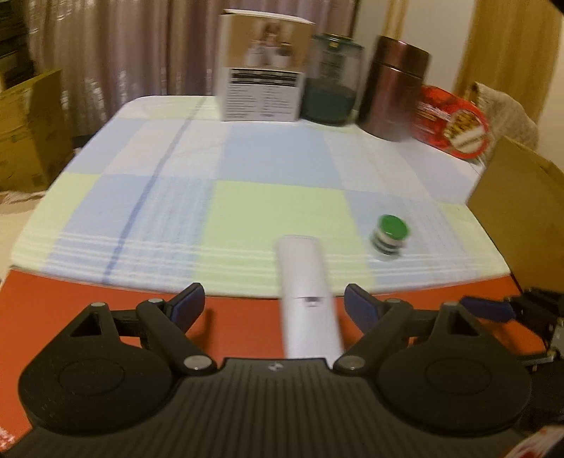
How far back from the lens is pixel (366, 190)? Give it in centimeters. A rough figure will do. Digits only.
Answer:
31
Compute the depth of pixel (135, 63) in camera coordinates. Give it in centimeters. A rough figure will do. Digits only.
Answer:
103
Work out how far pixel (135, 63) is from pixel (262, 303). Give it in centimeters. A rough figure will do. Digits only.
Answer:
141
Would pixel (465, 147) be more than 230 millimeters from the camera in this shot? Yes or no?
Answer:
Yes.
